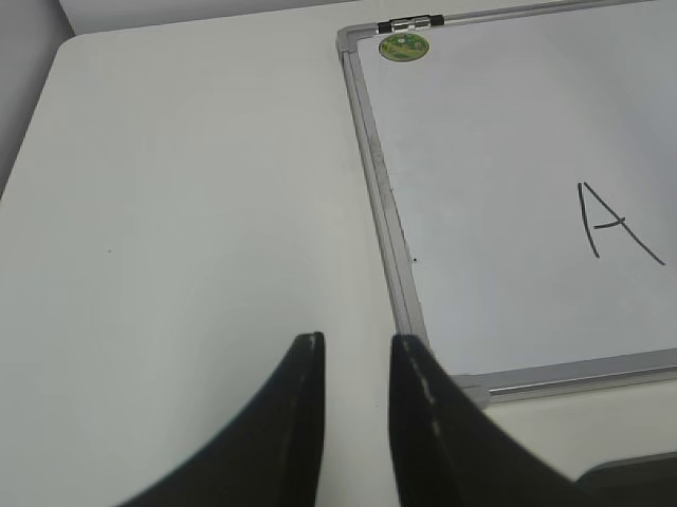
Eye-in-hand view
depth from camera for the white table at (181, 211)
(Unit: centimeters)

46.3 cm

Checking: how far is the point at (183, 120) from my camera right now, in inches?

21.3 in

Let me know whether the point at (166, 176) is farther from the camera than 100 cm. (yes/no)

No

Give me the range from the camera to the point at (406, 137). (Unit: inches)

19.5 in

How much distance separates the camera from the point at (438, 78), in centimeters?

54.6 cm

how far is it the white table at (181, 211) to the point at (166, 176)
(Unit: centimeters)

5.0 cm

